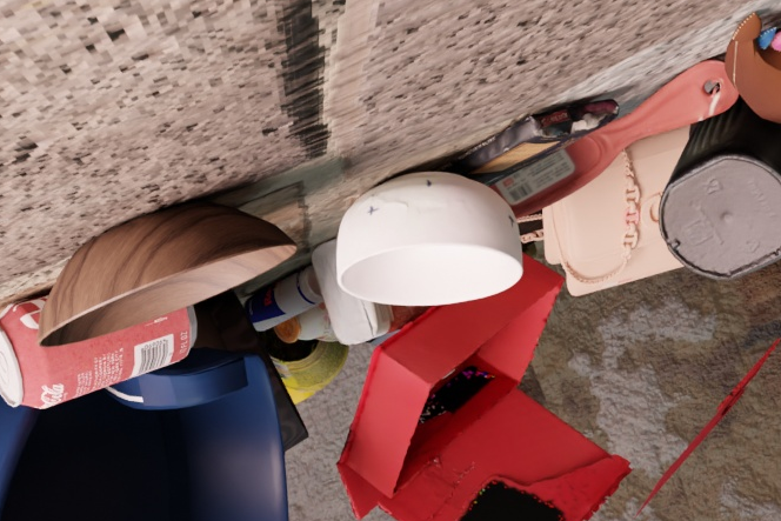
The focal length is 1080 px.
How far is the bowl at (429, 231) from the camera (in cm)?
60.8
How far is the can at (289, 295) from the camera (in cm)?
90.9
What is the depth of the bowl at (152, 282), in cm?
47.1
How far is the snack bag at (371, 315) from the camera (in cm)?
86.6
